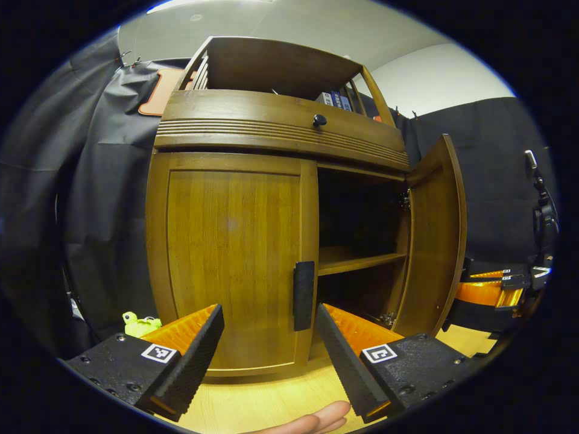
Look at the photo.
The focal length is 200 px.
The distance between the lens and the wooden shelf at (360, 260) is 15.1 in.
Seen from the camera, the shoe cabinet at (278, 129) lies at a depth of 11.5 in.
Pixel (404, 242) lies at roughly 16.2 in from the camera.
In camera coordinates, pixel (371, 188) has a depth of 20.8 in.
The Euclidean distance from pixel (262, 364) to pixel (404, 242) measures 17.6 in.
